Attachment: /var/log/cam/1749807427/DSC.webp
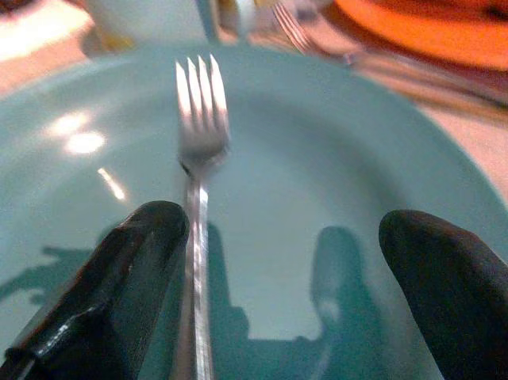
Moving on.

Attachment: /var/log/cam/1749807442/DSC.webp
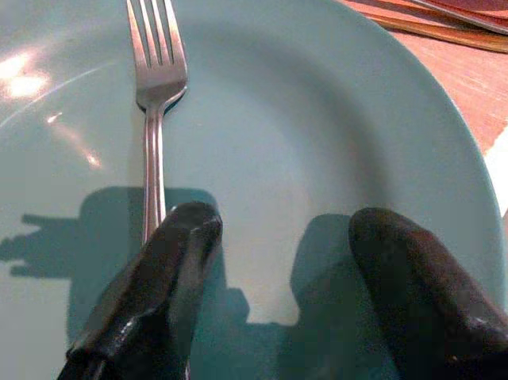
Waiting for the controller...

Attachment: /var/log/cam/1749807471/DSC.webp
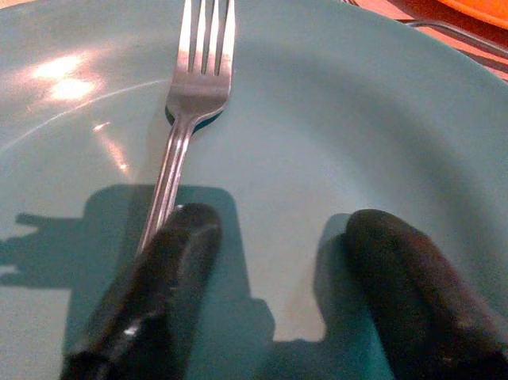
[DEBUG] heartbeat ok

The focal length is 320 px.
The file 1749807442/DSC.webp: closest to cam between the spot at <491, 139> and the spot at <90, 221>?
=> the spot at <90, 221>
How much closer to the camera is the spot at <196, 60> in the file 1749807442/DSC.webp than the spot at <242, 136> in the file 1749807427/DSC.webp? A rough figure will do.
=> 2 centimetres
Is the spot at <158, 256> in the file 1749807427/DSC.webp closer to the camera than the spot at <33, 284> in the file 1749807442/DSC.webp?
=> yes
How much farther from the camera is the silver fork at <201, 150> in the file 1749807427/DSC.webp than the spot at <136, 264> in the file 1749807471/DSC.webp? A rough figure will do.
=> 8 centimetres
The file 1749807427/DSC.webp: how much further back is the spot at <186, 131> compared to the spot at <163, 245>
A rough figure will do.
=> 7 centimetres
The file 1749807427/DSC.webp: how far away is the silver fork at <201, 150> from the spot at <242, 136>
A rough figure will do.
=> 2 centimetres
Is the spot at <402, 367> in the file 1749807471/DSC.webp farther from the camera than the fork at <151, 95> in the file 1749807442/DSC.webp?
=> no
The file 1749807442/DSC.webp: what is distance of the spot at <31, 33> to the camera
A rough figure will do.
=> 13 centimetres
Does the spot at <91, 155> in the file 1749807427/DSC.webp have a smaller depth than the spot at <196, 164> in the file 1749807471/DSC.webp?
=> no
